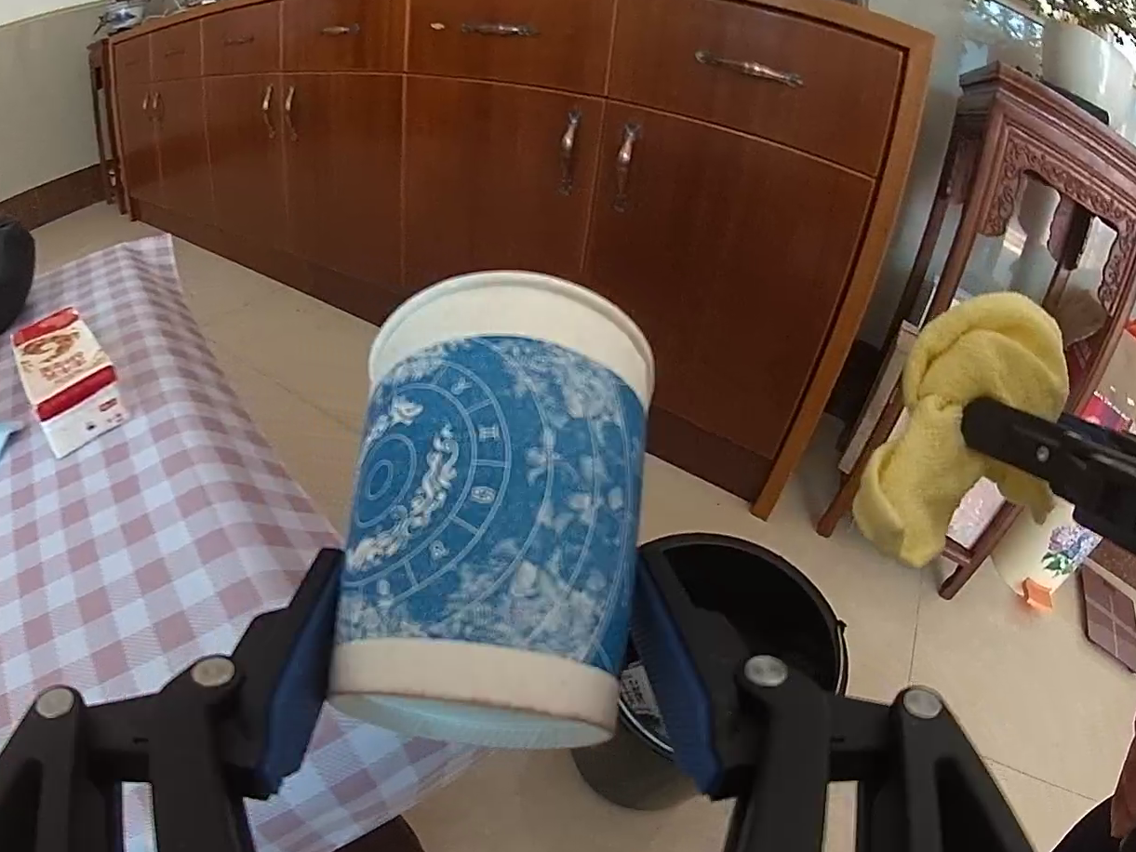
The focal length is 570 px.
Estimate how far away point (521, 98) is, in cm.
76.0
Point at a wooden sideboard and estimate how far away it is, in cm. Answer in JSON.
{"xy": [689, 144], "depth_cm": 65.3}
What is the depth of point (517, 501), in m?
0.09
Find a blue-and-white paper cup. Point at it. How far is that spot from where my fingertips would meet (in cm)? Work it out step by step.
Where the fingertips would meet: at (483, 563), depth ≈ 13.1 cm
Blue-and-white paper cup: at (488, 572), depth ≈ 8.1 cm
Ahead = object depth - fingertip depth = 8.1 - 13.1 = -5.0 cm
Right of the fingertips ≈ 0.1 cm
Down from the fingertips ≈ -1.2 cm
Straight-line distance = √(ahead² + right² + down²) = √((-5.0)² + 0.1² + (-1.2)²) = 5.1 cm
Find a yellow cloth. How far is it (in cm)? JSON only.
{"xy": [964, 371], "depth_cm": 14.1}
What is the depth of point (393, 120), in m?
0.92
